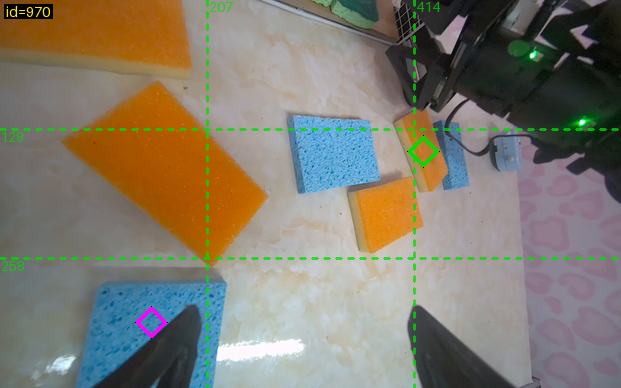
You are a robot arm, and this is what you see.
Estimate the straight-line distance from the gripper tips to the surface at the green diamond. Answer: Approximately 324 millimeters.
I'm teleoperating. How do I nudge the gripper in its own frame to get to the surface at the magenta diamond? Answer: It's 96 millimeters left, 44 millimeters down and 30 millimeters forward.
